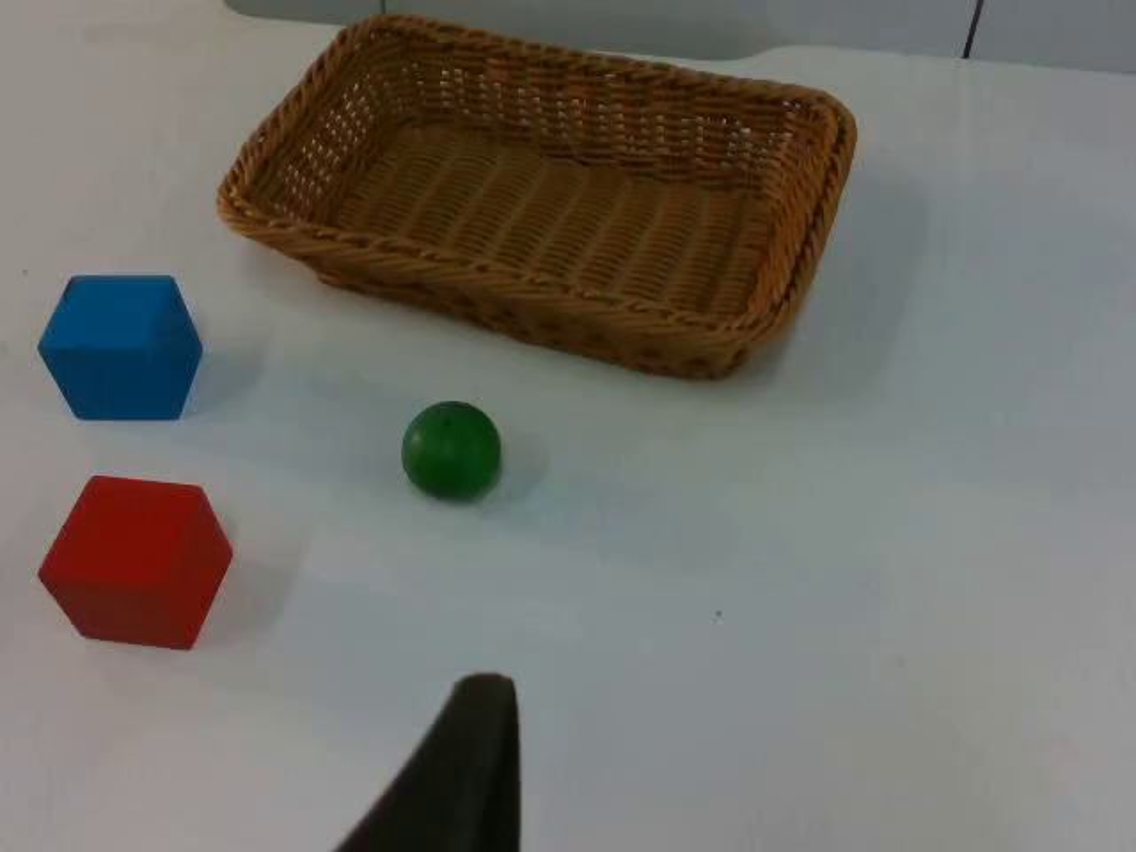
In the real world, the longest dimension of the basket is about 302 mm.
The width across the green ball works out to 42 mm.
The blue block lies at roughly 489 mm from the camera.
A grasp on the blue block requires a jaw opening of about 77 mm.
The green ball and the basket differ in depth, and the closer of them is the green ball.
